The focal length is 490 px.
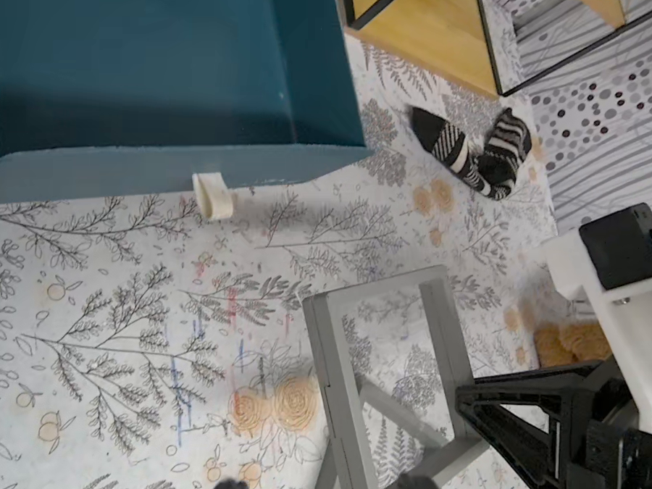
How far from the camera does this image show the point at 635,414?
9.41 inches

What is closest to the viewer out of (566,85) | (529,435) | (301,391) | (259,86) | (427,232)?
(529,435)

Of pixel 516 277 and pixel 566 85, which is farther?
pixel 566 85

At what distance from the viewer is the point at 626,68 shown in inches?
30.01

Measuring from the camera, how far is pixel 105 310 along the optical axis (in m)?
0.293

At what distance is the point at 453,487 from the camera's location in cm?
45.0

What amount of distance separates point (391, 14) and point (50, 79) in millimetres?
426

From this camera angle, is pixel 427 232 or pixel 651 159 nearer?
pixel 427 232

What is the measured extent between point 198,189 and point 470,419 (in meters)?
0.206

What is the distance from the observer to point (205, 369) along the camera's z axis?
324 millimetres

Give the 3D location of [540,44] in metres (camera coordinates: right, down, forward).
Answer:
(0.374, -0.328, 0.846)

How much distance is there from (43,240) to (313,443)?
0.225 meters

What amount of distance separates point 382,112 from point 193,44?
0.904 feet

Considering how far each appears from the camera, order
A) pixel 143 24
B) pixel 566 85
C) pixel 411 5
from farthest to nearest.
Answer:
pixel 566 85 → pixel 411 5 → pixel 143 24

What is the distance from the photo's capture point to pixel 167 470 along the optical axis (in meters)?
0.296

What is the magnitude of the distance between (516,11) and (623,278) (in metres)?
0.775

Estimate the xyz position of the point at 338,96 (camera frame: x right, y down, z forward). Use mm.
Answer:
(8, -85, 294)

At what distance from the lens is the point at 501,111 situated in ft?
2.331

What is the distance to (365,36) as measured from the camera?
0.518 meters

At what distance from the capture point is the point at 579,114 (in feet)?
2.651

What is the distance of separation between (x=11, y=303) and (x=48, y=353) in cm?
3.2

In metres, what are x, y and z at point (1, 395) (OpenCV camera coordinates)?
(-0.167, 0.072, 0.251)
